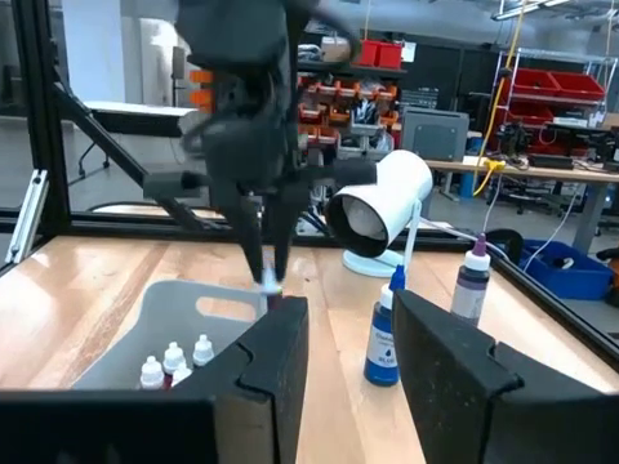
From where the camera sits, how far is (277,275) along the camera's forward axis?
1.102 feet

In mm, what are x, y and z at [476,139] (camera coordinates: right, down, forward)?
(983, -543, 2453)

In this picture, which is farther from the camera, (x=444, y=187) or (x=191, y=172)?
(x=444, y=187)

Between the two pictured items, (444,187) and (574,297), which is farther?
(444,187)

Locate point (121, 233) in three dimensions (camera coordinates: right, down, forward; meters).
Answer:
(-0.294, 0.003, 0.653)

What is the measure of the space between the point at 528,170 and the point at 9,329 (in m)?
2.254

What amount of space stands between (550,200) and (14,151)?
4844 millimetres

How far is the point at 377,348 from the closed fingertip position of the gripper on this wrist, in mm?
280

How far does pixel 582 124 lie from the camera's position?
3.367 meters

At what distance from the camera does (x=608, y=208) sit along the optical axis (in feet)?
11.075

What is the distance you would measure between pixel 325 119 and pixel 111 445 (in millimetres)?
2115

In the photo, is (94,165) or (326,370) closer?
(326,370)

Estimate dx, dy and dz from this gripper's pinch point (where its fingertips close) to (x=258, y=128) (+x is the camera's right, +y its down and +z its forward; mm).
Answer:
(-42, -82, 145)

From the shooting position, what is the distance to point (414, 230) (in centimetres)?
57.9

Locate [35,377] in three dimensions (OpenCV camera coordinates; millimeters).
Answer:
(-231, 122, 349)

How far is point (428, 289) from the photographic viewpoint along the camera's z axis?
1.862ft

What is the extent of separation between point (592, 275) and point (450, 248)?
2023 millimetres

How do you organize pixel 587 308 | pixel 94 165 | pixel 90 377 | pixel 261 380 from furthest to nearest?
1. pixel 94 165
2. pixel 587 308
3. pixel 90 377
4. pixel 261 380

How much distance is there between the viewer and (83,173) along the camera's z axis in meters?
3.544

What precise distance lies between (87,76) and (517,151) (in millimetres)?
3998

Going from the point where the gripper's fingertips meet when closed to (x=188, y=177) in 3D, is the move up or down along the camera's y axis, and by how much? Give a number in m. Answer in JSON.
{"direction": "up", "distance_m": 0.058}

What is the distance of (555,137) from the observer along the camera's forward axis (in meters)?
3.395

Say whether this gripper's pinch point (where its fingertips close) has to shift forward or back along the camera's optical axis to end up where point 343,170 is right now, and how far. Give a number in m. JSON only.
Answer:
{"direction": "forward", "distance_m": 0.190}

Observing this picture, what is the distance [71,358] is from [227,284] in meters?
0.204

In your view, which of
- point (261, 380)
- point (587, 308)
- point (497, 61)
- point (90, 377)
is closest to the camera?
point (261, 380)

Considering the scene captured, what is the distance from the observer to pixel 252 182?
0.280 metres

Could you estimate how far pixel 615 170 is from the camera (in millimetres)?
2430
